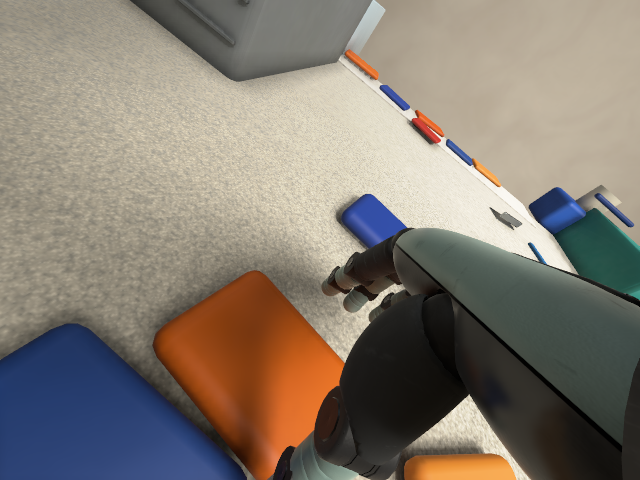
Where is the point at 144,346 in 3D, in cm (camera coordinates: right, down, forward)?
(-9.8, 5.9, 15.5)

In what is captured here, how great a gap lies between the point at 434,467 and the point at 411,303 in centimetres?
17.6

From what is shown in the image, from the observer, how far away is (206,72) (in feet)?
1.249

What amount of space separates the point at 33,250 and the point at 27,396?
0.282ft

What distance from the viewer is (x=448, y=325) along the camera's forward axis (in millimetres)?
68

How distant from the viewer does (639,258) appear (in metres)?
0.781

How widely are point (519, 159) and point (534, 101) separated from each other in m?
0.365

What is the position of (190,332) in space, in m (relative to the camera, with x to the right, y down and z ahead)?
(-0.069, 0.050, 0.150)

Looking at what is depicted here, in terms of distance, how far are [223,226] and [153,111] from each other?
0.484ft

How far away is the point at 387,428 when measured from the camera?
7.3 cm

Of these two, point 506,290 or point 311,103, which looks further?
point 311,103

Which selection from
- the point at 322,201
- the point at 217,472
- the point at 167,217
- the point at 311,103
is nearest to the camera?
the point at 217,472

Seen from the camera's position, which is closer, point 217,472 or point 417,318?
point 417,318

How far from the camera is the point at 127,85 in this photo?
27.8 cm

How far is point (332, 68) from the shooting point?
78.4 centimetres

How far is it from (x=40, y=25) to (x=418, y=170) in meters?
0.619

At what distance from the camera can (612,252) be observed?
2.801 ft

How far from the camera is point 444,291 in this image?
0.260 ft

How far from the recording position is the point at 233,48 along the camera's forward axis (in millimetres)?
380

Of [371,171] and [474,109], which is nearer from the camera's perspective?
[371,171]

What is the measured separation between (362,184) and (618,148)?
2271mm

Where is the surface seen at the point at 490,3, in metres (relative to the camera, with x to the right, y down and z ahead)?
(0.955, -1.325, 1.562)

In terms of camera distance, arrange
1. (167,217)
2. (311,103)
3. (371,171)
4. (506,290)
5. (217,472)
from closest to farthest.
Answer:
(506,290)
(217,472)
(167,217)
(371,171)
(311,103)
